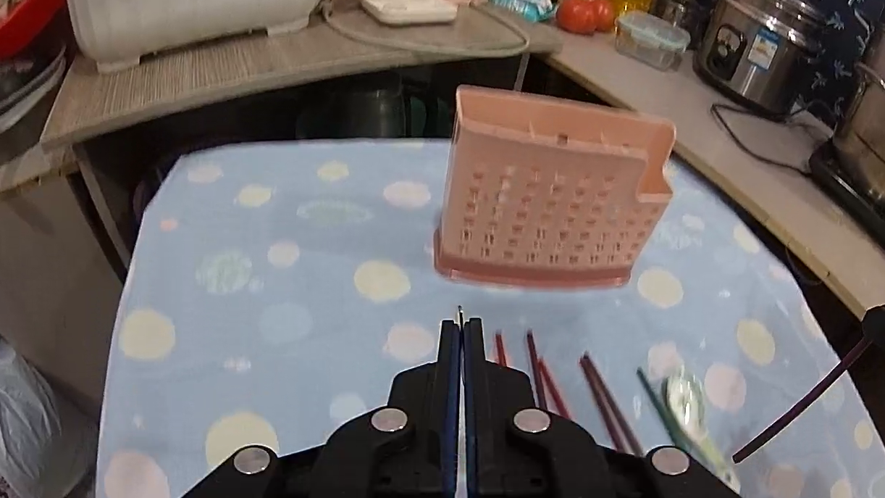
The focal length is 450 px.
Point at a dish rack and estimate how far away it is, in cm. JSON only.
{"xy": [559, 192], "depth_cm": 32.6}
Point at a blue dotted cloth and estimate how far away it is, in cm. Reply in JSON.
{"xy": [281, 290], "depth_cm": 34.2}
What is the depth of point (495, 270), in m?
0.379
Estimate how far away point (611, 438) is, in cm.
28.4
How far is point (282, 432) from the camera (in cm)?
25.4
